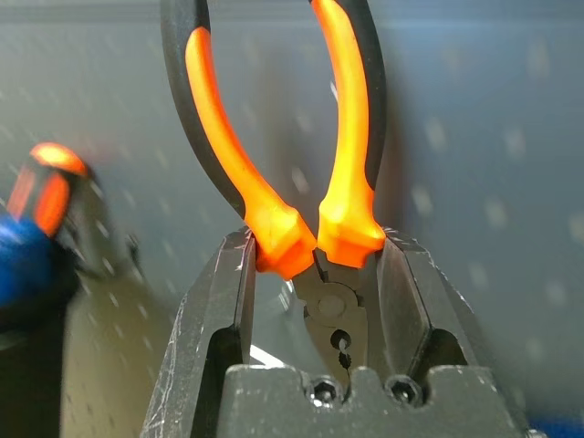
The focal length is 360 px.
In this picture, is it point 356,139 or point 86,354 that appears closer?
point 356,139

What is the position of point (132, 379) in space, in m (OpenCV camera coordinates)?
(-0.108, 0.110, 0.251)

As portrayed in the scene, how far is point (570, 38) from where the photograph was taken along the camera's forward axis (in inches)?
4.01

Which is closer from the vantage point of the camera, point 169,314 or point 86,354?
point 169,314

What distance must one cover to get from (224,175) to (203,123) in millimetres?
17

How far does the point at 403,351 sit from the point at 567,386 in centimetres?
7.5

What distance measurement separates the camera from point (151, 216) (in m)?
0.193

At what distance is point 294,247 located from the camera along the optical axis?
5.04 inches

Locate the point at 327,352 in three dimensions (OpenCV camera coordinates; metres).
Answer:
(0.016, 0.053, 0.145)

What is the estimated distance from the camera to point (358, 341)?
0.142m

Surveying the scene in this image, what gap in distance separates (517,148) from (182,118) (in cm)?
10.6

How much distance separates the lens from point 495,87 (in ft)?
0.369

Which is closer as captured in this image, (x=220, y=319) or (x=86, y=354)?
(x=220, y=319)

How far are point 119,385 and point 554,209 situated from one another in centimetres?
28.2

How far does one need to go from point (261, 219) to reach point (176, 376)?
0.195ft

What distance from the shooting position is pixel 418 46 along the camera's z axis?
11.8 centimetres

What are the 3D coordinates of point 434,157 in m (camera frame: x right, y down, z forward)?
(0.051, -0.022, 0.126)

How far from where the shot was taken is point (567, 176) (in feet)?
0.366

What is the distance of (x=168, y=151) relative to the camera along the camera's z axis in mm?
175

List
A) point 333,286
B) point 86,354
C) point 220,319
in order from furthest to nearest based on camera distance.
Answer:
point 86,354, point 333,286, point 220,319

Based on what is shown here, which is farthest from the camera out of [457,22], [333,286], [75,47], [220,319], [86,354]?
[86,354]

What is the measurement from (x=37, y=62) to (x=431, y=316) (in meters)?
0.226

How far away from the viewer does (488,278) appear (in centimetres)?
13.0
